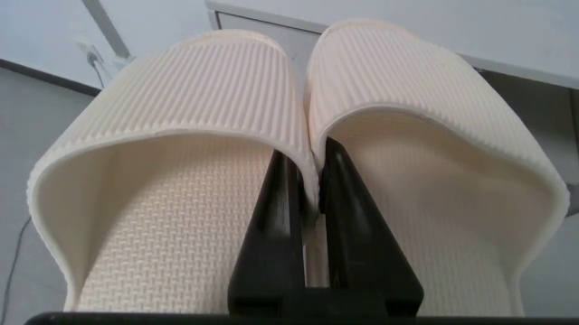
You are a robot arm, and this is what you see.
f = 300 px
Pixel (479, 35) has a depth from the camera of 33.6 centimetres.
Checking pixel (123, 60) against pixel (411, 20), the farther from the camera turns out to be pixel (123, 60).
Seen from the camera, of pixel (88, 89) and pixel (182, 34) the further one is pixel (88, 89).
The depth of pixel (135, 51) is 70.7 centimetres.
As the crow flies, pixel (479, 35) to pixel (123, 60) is 76.5 centimetres.
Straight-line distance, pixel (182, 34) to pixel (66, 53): 40.8 centimetres.
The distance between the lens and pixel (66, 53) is 79.2 centimetres.
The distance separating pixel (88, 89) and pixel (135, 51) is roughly 32.7 centimetres.
